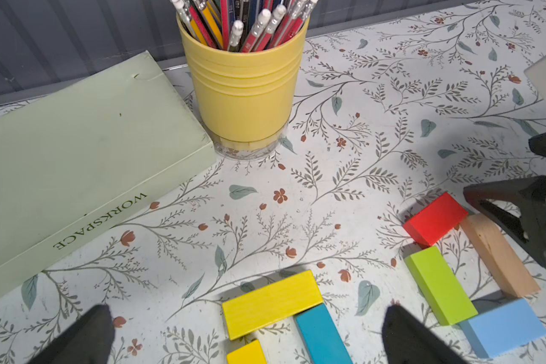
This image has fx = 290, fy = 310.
The lime green block near (437, 282) is positioned to the gripper's right.
To bring the tool in line with the pale green book near (44, 176), nudge it left.
Taken left-right from the claw, the yellow block near (290, 296) is located four centimetres to the right.
Relative to the jaws, the side-to-side position of the red block near (442, 215) is twenty-one centimetres to the right.
